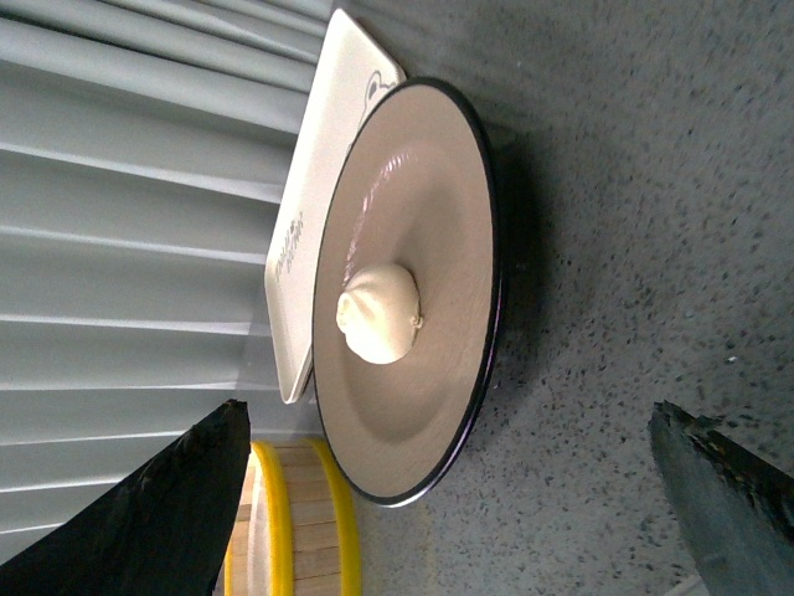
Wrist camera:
Input: From the wrist cam's point of view, where is the yellow-rimmed steamer basket at 293,545 relative to the gripper's aim, horizontally and vertically? A rough figure will do. Reply in plain English.
Output: Translate 8 cm left and 26 cm down.
Input: How far is the fingertip position from the beige plate at 412,205? A rough figure will do. Reply in plain English.
Output: roughly 21 cm
Input: how far forward must the claw go to be level with the yellow-rimmed steamer basket at 293,545
A rough figure will do. Reply in plain English.
Output: About 15 cm along the axis.
